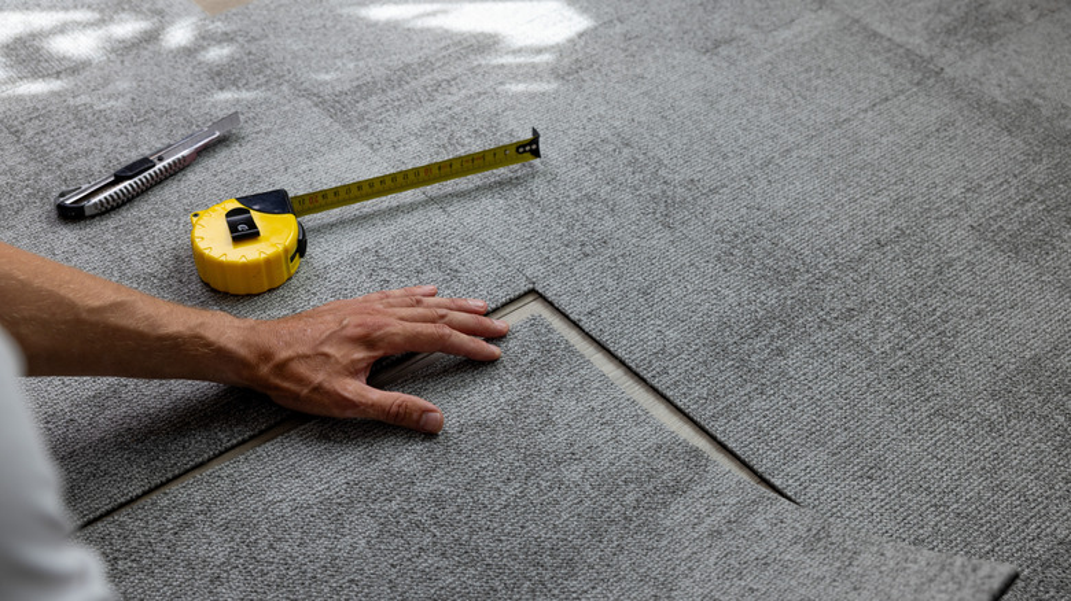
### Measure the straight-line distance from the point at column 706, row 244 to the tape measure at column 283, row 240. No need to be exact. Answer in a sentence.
The point at column 706, row 244 and the tape measure at column 283, row 240 are 276mm apart.

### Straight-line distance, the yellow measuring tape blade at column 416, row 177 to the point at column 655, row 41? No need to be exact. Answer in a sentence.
The direct distance between the yellow measuring tape blade at column 416, row 177 and the point at column 655, row 41 works out to 261mm.

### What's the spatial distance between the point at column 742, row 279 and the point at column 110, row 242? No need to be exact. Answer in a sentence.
distance from the point at column 742, row 279 to the point at column 110, row 242 is roughly 410mm

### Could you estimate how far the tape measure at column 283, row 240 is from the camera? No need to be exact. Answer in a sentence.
In camera coordinates, the tape measure at column 283, row 240 has a depth of 838mm.

